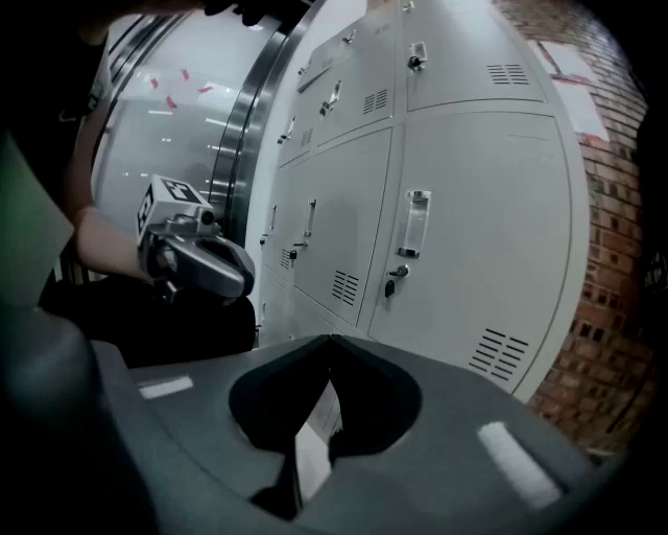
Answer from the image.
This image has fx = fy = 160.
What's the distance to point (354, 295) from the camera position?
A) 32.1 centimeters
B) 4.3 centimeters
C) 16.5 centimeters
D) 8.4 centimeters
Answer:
A)
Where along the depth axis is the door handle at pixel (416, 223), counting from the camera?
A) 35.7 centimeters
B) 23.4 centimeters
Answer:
B)
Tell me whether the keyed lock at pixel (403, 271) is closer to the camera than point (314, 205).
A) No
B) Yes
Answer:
B)
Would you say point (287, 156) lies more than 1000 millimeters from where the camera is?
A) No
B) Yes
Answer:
A)
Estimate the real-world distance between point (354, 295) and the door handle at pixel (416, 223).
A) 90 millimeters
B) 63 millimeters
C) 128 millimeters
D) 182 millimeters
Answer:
D)
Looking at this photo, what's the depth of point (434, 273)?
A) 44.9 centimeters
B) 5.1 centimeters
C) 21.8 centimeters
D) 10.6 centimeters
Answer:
C)
